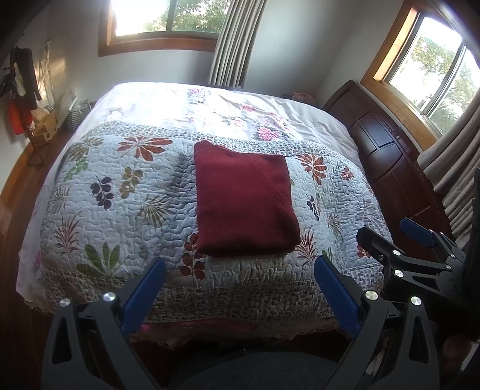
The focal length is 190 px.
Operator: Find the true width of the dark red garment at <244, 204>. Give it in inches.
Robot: 8.6 inches or so.
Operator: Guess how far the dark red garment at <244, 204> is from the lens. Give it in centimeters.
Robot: About 40.4 centimeters.
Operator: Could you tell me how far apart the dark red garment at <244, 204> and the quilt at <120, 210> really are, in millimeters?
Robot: Looks like 301 millimeters.
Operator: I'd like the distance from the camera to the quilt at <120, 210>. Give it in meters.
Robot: Roughly 0.383 meters.
